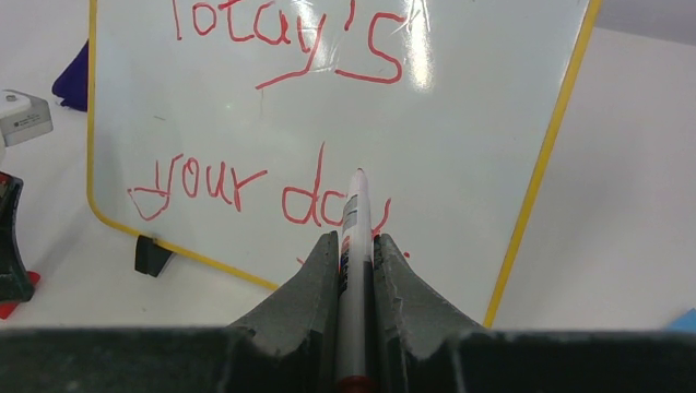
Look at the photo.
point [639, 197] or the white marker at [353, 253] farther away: point [639, 197]
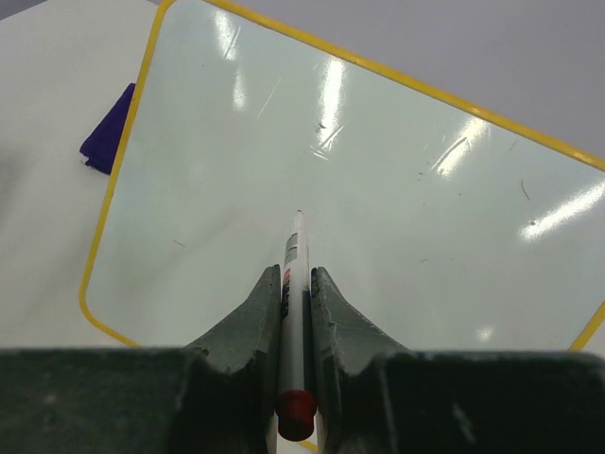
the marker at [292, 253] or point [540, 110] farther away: point [540, 110]
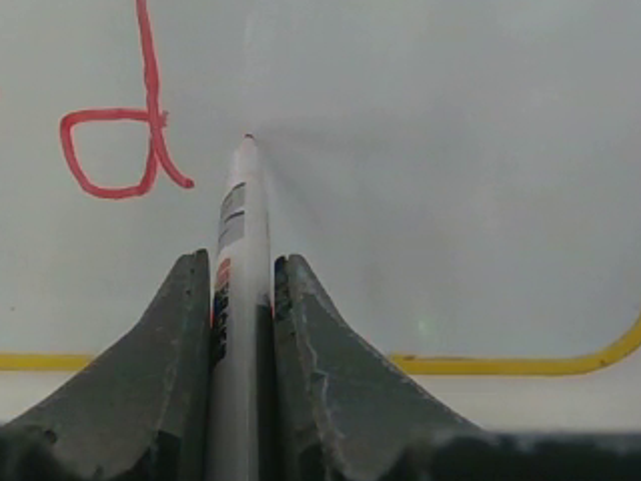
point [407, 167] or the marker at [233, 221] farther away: point [407, 167]
